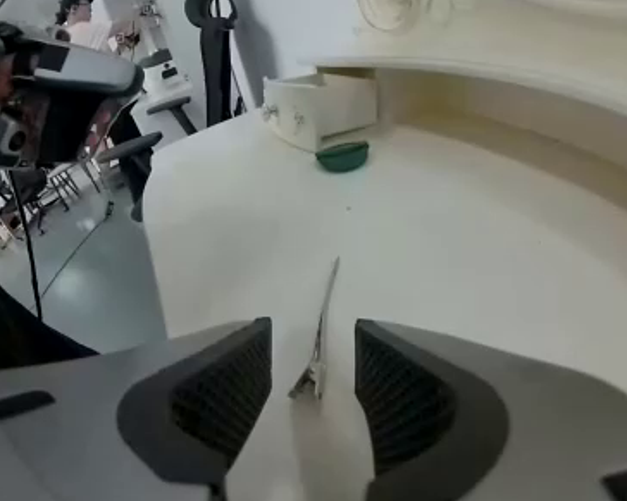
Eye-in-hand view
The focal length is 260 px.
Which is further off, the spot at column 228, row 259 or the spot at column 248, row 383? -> spot at column 228, row 259
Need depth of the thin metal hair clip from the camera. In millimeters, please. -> 135
